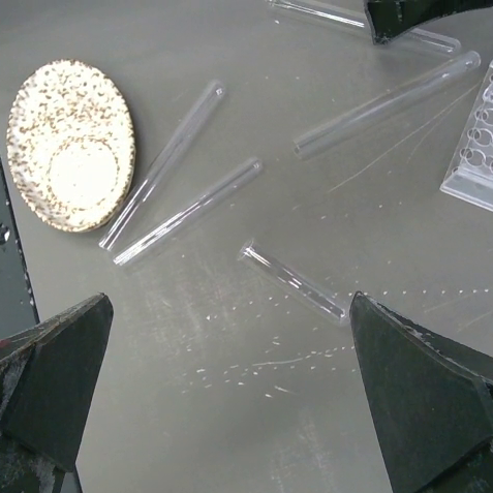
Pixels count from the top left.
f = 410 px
Suppose the test tube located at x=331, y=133 and the round speckled disc swapped positions. From the camera's view, which side of the round speckled disc would the test tube sit on, left or right? left
If I put my fingers on the right side of the round speckled disc, from the camera's view, are they between the round speckled disc and the test tube? yes
